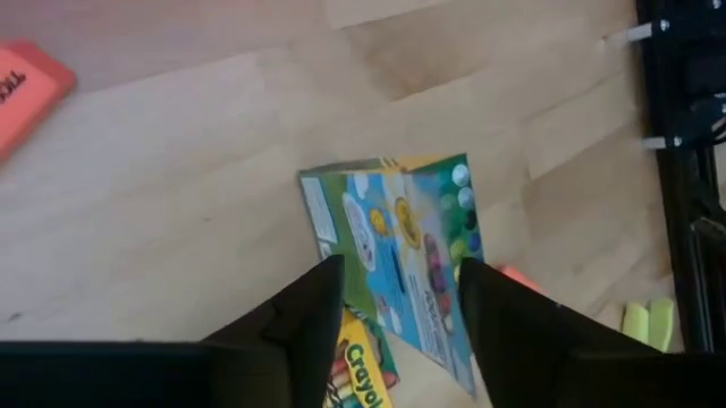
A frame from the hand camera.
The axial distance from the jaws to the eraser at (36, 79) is 4.9 cm.
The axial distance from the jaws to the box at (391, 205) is 2.1 cm.
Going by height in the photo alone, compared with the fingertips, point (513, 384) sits lower.
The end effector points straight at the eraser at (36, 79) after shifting 13.5 cm to the left and 5.4 cm up.
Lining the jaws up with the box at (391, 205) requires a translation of 0.2 cm to the left and 1.4 cm up.
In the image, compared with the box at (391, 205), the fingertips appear lower.
